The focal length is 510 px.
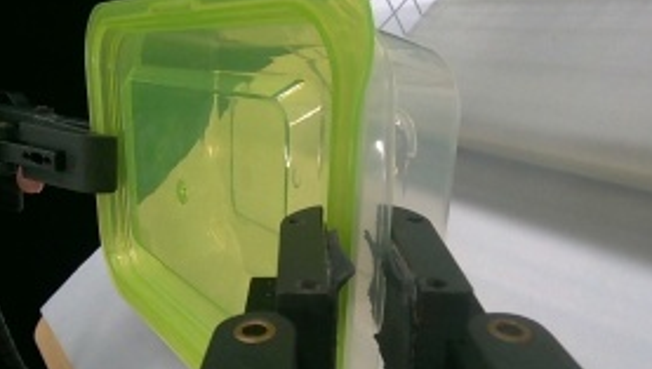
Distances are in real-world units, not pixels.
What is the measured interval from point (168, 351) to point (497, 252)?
0.243 meters

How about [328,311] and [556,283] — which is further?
[556,283]

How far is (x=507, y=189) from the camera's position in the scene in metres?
0.310

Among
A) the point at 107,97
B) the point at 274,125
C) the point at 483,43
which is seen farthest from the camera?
the point at 483,43

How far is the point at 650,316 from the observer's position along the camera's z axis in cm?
22.7

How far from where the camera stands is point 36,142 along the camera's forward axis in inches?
8.79

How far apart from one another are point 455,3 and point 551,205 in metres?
0.225

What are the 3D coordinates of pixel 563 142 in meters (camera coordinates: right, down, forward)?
(0.136, -0.024, 0.299)

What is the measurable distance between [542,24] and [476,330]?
353mm

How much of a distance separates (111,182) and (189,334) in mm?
87

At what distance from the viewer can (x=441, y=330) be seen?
0.072 meters

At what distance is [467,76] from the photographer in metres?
0.375

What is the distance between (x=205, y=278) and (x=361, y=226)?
0.128 m

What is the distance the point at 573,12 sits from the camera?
0.360m

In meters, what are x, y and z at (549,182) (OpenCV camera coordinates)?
(0.128, -0.001, 0.298)

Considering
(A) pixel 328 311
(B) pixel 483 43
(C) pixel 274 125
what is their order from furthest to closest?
1. (B) pixel 483 43
2. (C) pixel 274 125
3. (A) pixel 328 311

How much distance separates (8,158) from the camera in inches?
8.70

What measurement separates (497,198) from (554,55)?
109mm

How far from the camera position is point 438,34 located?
1.398 feet

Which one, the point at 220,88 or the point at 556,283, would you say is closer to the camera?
the point at 220,88

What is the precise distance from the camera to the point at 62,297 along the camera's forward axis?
1.604 ft

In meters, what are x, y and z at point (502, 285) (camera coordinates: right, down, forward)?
(0.093, 0.054, 0.271)

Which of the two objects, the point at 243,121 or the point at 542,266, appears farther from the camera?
the point at 542,266
